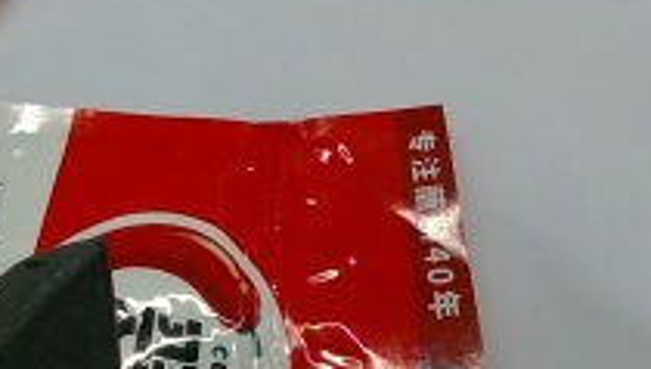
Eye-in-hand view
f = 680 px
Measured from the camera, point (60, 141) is 0.178 meters away.
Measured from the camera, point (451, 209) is 0.168 meters away.
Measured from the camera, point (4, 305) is 0.074 meters away.
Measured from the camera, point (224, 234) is 0.164 meters away.
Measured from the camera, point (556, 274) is 0.172 meters away.
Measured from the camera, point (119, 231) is 0.161 meters away.
